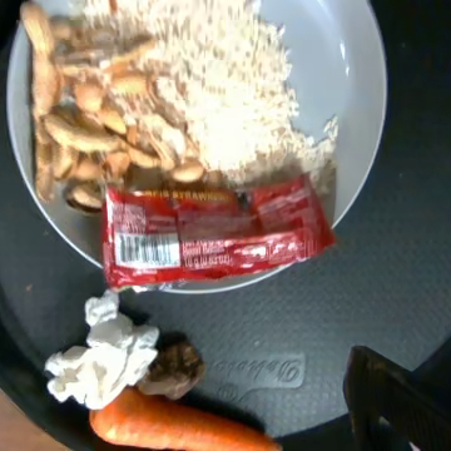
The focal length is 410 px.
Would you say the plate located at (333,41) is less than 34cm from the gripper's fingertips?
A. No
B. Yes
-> B
